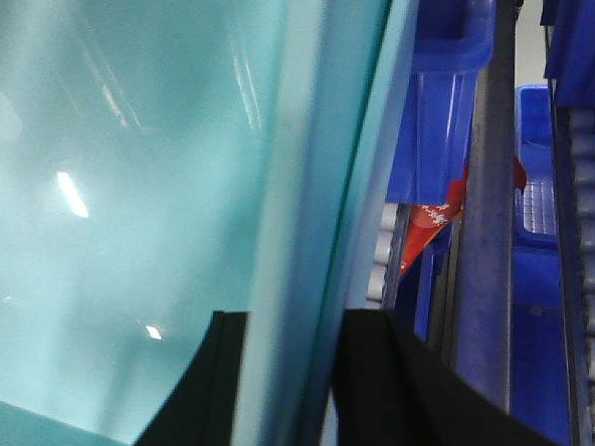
the point at x=168, y=37 camera range (cm) ... 18.2
the point at x=33, y=413 depth value (cm) ... 22.6
pale blue bin (x, y) ... x=131, y=166
